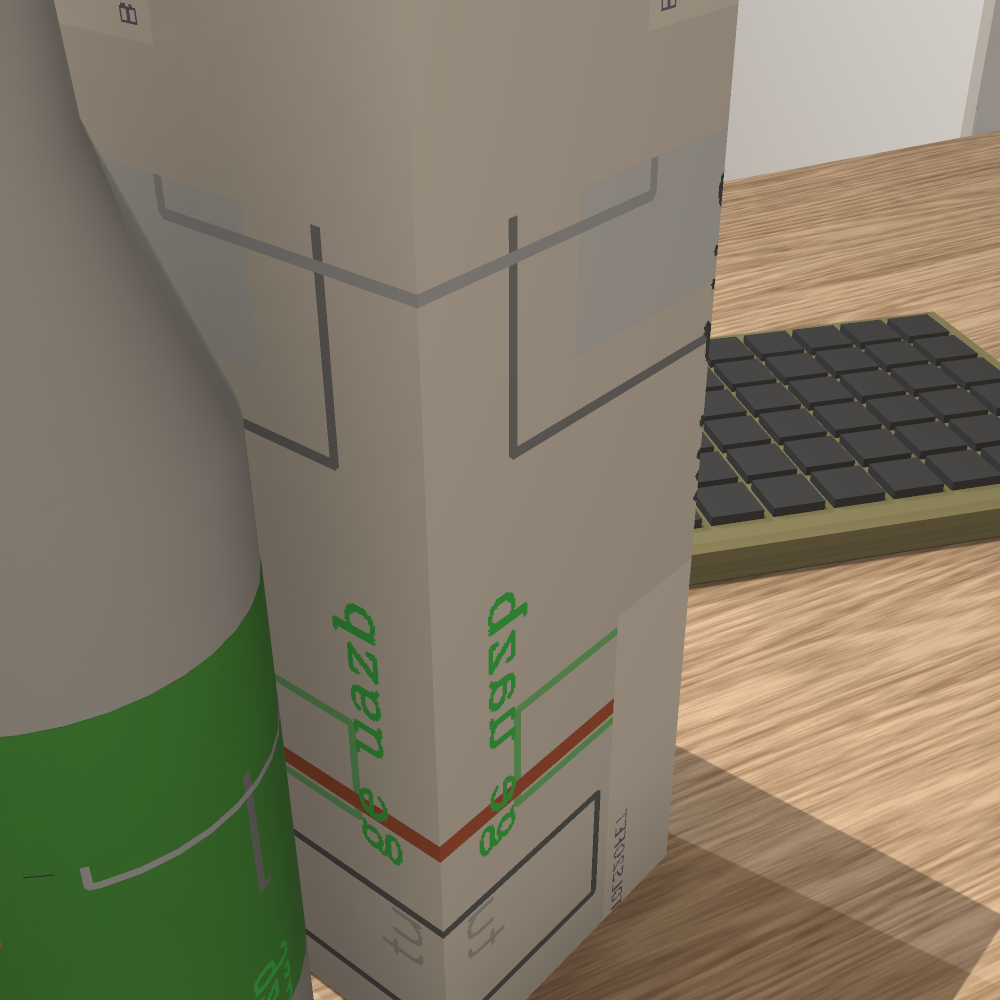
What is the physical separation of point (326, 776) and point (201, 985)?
0.151 ft

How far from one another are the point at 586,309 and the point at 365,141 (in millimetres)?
48

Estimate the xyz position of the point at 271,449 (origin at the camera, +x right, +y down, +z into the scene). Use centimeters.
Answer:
(-3.4, -0.7, 19.8)

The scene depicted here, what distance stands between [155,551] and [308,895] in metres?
0.119

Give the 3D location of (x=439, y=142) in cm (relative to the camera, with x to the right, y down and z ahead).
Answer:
(-0.7, -4.2, 15.7)

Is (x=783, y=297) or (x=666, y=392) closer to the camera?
(x=666, y=392)

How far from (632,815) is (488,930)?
0.148ft

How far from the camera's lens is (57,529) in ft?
0.479

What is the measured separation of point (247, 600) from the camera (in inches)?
6.91

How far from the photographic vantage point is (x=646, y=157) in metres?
0.192

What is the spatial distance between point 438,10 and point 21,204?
0.166 feet

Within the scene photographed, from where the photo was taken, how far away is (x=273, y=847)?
0.645 feet

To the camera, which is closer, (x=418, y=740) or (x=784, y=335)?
(x=418, y=740)

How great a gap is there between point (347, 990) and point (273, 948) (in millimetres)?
61

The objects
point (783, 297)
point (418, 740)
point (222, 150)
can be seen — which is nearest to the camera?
point (222, 150)

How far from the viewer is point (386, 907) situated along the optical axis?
0.234 m

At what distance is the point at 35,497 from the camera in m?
0.144

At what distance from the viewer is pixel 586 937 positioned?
273 mm

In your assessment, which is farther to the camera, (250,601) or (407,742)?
(407,742)

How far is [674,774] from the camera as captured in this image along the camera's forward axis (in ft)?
1.028

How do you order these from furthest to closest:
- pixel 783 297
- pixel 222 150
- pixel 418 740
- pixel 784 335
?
pixel 783 297
pixel 784 335
pixel 418 740
pixel 222 150

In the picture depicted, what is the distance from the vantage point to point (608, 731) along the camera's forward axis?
24.7cm

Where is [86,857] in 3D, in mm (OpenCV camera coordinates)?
(-52, 45, 168)
